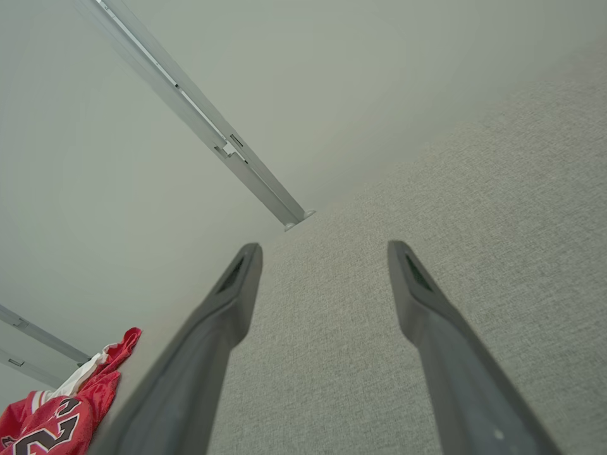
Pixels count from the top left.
**i need the depth for pixel (415, 42)**
Estimated at 0.595 m.

**Give me the depth of the garment near (56, 418).**
The camera is 0.409 m from the garment near (56, 418).

**What's the depth to pixel (269, 224)?**
About 0.844 m.

**How far is pixel (416, 406) from where the picture was taken?**
Depth: 0.187 m.

**depth from camera for pixel (540, 333)**
0.171 m or so.

**Which is farther out, pixel (171, 289) or pixel (210, 325)?**
Pixel (171, 289) is more distant.

**Distance of pixel (33, 383) from the lens?**
Around 0.931 m.

